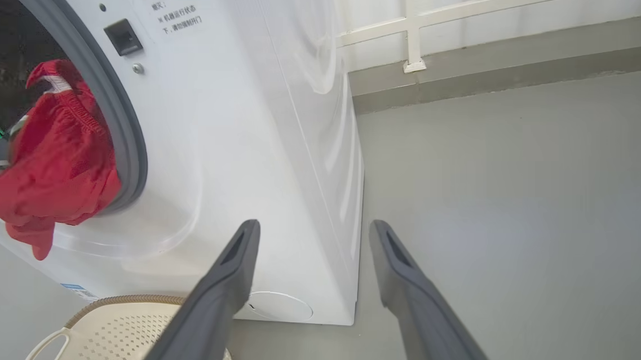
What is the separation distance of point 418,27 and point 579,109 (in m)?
0.484

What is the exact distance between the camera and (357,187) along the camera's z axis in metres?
0.582

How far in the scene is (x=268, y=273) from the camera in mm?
354

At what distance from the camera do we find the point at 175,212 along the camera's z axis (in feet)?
1.047

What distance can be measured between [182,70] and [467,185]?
0.616 meters

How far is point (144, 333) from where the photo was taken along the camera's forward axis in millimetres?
496

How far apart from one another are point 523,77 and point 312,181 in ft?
2.842

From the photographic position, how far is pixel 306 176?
269mm

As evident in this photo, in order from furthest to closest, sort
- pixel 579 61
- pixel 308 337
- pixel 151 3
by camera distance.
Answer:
pixel 579 61
pixel 308 337
pixel 151 3

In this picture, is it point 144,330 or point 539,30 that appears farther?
point 539,30

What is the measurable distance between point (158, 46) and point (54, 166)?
22.0 cm

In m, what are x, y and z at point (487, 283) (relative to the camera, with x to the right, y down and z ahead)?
(0.271, 0.168, 0.454)

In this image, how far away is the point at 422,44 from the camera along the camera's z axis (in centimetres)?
95.4

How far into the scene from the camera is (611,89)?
0.734 m

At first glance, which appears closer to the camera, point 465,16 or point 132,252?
point 132,252

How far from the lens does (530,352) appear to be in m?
0.362

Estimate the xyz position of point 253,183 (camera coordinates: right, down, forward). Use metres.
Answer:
(-0.060, 0.003, 0.246)

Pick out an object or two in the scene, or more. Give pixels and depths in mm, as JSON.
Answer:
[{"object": "held garment", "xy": [57, 160], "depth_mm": 278}, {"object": "washing machine", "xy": [261, 122], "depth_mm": 203}, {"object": "round filter cap", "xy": [281, 307], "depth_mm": 425}, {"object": "low kerb", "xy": [452, 76], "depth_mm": 853}]
